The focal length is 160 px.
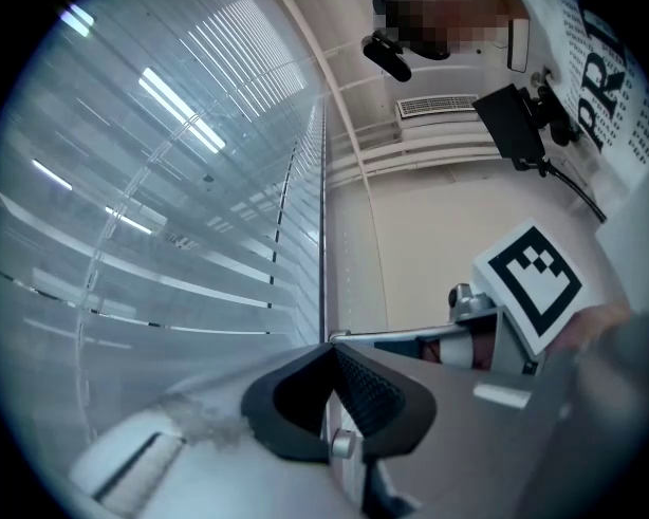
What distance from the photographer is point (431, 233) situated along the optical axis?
146.6 cm

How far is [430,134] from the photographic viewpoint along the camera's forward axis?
1.23m

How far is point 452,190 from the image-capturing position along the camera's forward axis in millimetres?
1525

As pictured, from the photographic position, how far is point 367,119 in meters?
1.62

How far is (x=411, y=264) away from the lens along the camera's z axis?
1.44m

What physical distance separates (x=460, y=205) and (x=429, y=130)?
35.05 inches

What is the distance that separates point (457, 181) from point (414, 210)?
777 mm

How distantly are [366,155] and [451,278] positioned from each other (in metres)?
1.50

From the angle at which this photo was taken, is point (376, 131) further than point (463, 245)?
Yes

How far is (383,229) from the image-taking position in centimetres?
170.5

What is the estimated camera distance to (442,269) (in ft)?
4.27

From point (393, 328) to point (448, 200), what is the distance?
1.56 m

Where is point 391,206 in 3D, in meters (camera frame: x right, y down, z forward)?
(0.806, -0.637, 1.777)

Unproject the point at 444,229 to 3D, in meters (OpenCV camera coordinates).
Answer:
(1.256, -0.310, 1.421)

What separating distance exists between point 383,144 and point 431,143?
669mm

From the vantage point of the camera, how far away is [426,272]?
4.441 feet

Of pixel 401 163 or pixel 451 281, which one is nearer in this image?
pixel 451 281

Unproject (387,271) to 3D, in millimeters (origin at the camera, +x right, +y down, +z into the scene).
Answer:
(621, 116, 1510)

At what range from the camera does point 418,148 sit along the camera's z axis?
1382 millimetres

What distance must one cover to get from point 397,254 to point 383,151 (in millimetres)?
1098
